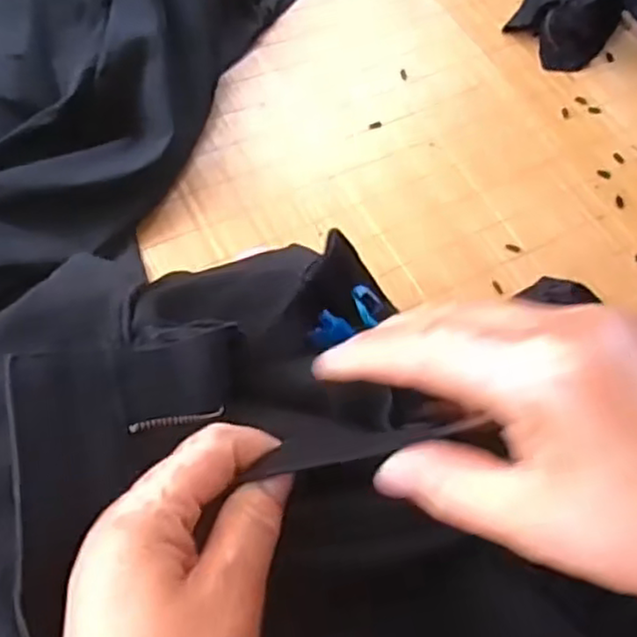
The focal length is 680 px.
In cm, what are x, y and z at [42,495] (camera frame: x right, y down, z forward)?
(-10.5, 6.7, 27.2)

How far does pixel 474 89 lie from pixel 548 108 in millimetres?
130

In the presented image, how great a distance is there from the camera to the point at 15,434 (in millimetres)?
272

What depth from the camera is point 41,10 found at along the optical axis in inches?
37.41

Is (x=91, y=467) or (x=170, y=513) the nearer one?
(x=170, y=513)

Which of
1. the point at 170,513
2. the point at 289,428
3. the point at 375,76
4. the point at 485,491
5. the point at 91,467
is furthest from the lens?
the point at 375,76

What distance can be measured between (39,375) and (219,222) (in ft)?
2.39

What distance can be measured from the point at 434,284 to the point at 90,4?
640 millimetres

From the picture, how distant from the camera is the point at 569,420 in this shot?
0.20m

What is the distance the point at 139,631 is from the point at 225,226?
0.81 meters

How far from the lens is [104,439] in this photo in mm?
288

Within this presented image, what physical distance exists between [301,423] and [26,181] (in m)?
0.72

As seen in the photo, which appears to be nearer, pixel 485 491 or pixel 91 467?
pixel 485 491

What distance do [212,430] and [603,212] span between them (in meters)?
0.92

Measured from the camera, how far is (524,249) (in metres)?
1.01

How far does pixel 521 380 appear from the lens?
199 millimetres

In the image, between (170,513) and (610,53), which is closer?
(170,513)

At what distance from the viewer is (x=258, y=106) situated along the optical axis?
3.556 feet

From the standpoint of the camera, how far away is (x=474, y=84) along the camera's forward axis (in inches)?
44.62

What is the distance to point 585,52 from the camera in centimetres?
114.0

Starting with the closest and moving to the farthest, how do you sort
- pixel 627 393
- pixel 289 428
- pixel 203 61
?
pixel 627 393 < pixel 289 428 < pixel 203 61

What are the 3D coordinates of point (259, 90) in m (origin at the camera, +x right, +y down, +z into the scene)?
(-0.097, -0.375, 1.104)

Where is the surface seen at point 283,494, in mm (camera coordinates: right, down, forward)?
(-13, 67, 273)
